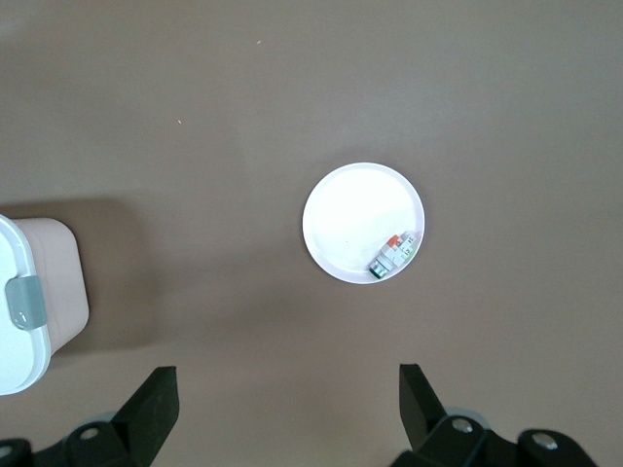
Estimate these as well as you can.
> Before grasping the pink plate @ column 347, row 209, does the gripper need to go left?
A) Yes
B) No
B)
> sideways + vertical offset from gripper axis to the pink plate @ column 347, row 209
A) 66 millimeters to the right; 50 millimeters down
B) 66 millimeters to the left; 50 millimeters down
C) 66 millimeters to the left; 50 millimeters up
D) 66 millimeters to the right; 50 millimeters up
D)
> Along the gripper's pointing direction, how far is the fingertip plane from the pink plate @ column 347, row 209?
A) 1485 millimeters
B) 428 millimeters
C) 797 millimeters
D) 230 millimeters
B)
